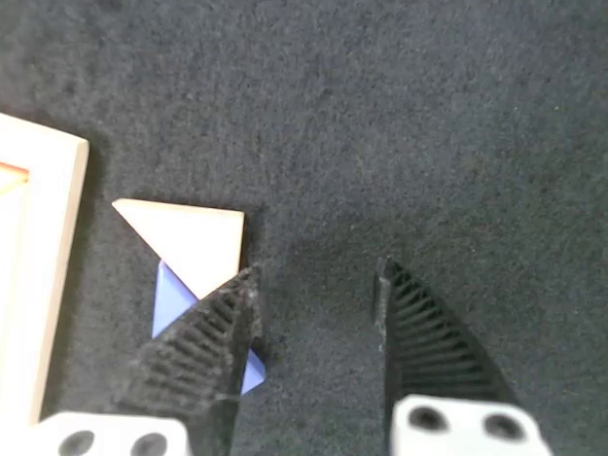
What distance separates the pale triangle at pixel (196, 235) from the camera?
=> 123 mm
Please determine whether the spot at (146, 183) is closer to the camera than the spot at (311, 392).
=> yes
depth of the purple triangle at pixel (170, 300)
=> 128 mm
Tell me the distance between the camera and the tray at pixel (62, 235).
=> 123 mm
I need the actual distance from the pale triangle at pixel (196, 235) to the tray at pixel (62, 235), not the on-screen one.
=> 37 mm
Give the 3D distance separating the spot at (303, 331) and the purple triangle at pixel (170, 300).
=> 42 mm
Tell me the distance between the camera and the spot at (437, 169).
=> 129 mm
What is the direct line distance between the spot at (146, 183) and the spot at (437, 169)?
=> 84 mm
